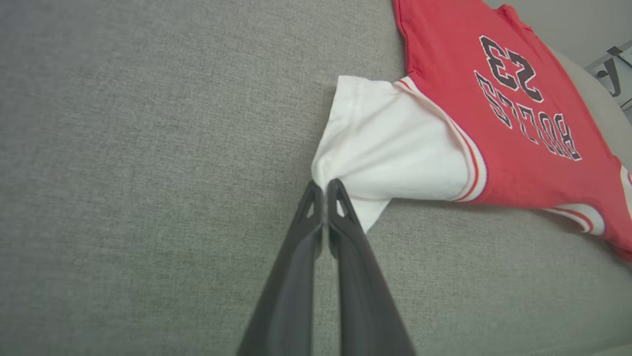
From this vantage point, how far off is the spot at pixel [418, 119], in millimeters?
157 mm.
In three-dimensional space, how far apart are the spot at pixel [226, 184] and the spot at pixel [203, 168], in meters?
0.015 m.
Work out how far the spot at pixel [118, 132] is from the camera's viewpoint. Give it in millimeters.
122 mm.
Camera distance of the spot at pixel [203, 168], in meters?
0.131 m.
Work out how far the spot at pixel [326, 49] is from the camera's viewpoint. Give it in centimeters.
18.6 cm.
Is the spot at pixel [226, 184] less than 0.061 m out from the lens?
No.
